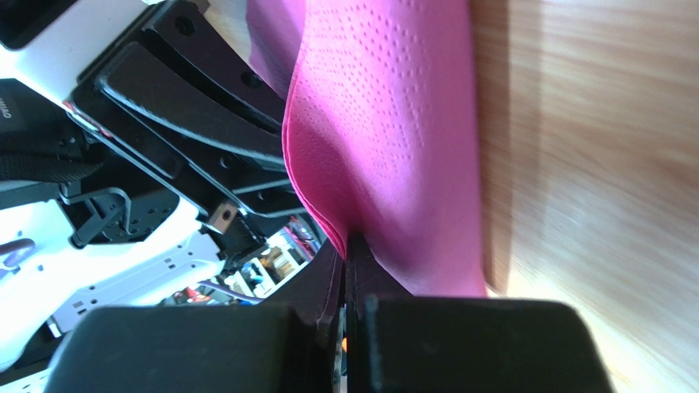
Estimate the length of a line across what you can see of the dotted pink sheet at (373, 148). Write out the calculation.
True size ≈ 5.9 cm
Edge pixels: (284, 153), (476, 144)
Apparent size = √((476 − 284)² + (153 − 144)²) = 192 px
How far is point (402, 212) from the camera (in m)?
0.11
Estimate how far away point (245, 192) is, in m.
0.18
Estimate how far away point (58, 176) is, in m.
0.19
